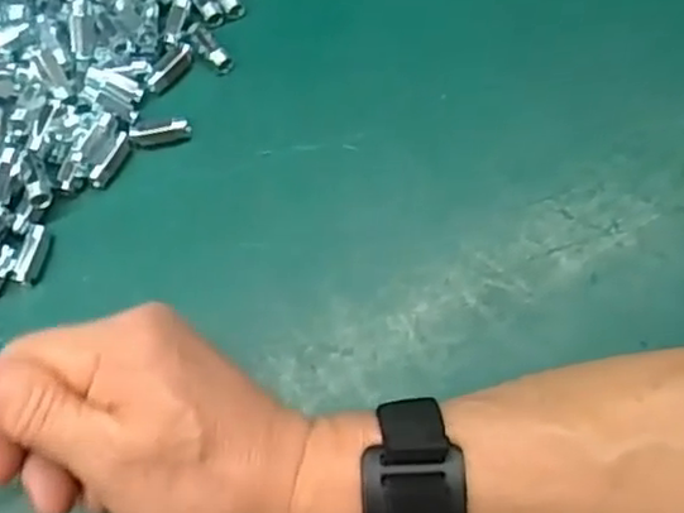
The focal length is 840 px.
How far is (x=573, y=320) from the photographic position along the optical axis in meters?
0.365

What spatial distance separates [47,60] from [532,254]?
248 millimetres

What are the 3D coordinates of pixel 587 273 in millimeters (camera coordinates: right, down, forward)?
(109, 8, 372)

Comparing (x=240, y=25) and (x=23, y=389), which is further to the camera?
(x=240, y=25)

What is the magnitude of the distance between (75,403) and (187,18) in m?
0.220

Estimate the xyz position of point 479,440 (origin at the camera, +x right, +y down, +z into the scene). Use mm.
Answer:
(48, 64, 290)

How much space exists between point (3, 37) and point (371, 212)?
19.4 cm

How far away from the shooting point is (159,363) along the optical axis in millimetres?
284

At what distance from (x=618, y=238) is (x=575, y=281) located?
0.096 feet

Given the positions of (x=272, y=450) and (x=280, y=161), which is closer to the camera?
(x=272, y=450)

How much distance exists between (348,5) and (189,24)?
8.2 centimetres

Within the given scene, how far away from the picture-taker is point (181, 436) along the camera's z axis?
0.279m

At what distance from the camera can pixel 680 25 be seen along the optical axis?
0.428 m

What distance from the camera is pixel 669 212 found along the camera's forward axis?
0.379m

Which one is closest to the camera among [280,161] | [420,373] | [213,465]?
[213,465]

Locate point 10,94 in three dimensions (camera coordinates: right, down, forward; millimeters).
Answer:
(-155, -76, 393)

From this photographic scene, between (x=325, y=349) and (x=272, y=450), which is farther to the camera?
(x=325, y=349)

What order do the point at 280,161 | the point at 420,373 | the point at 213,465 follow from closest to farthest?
the point at 213,465, the point at 420,373, the point at 280,161

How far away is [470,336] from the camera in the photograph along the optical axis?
36.6 centimetres

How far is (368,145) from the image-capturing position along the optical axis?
402mm

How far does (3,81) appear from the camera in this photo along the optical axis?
39.3cm

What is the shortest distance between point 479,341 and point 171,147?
174 millimetres

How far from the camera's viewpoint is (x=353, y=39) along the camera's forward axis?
42.6cm
